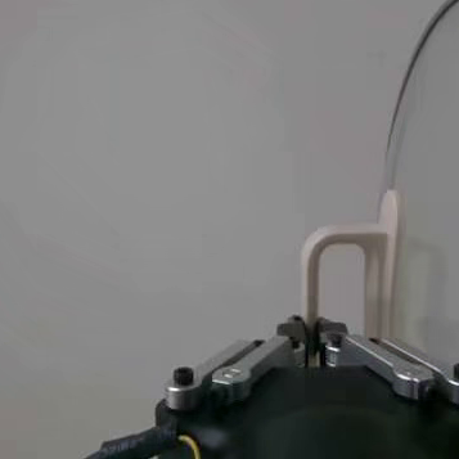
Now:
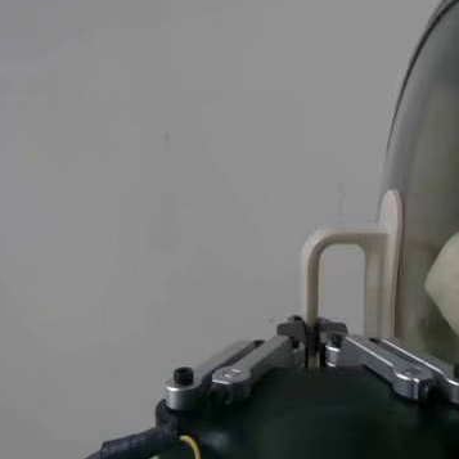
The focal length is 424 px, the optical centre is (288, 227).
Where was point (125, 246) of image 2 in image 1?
out of view
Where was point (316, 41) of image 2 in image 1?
out of view
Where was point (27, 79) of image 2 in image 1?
out of view
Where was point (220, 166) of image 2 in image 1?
out of view
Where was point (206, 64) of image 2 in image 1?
out of view
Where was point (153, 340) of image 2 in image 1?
[258, 67]
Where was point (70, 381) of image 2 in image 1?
[177, 108]
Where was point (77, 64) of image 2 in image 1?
out of view
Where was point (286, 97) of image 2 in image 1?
out of view
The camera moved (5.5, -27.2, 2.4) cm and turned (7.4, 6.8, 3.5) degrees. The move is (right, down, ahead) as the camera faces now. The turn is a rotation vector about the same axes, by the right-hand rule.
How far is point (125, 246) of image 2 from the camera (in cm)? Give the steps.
Same point in image 1: out of view, so can't triangulate
Depth by eye ~ 53.3 cm
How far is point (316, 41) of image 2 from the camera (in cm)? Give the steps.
Same point in image 1: out of view, so can't triangulate
Depth by eye ~ 52.6 cm
